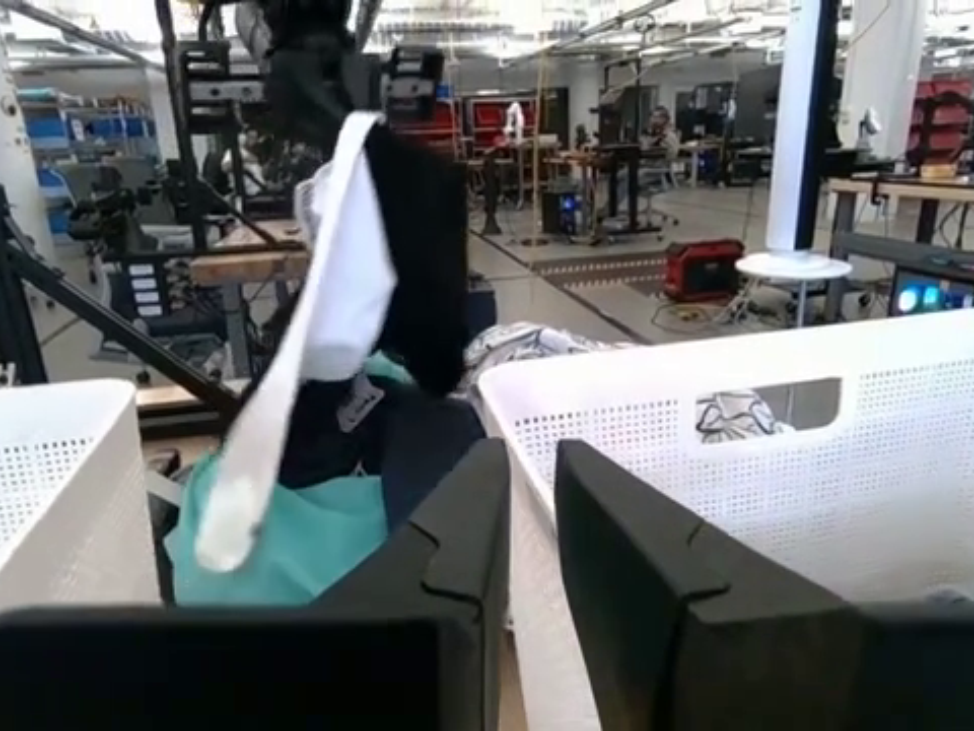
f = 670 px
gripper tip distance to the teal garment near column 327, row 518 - 35 centimeters
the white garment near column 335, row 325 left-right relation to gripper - left
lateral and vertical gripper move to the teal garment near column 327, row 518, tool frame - 10 centimeters to the left, 19 centimeters down
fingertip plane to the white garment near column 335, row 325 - 28 centimeters
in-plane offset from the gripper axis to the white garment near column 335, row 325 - 9 centimeters to the left, 6 centimeters down
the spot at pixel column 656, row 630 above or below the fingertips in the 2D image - below
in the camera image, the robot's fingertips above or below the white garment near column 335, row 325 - below
